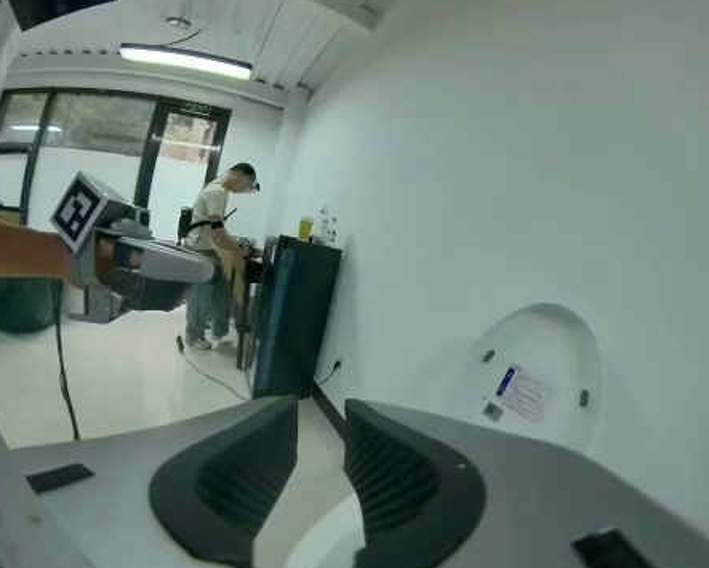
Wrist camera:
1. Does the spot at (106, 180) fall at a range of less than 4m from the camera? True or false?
True.
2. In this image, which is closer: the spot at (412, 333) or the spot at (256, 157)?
The spot at (412, 333).
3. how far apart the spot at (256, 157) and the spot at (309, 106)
0.87m.
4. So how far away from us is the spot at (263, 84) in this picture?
2.29m.
